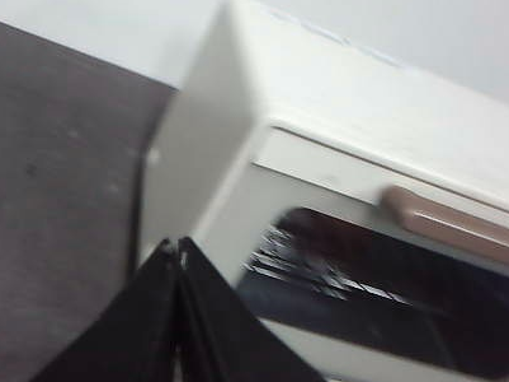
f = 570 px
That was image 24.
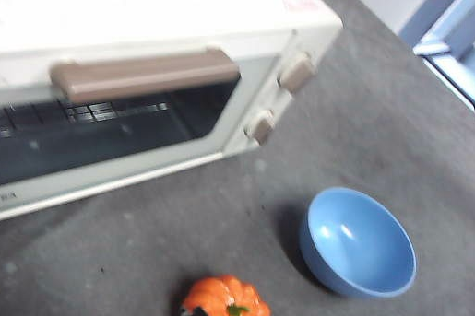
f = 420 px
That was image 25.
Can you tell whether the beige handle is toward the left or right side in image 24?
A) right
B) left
A)
